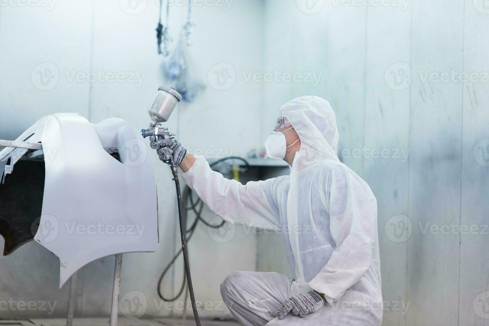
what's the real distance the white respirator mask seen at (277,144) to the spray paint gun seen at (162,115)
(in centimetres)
48

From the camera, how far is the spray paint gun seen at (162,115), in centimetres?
234

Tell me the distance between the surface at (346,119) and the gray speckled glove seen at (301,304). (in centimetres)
110

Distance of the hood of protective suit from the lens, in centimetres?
243

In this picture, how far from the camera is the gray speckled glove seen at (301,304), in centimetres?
217

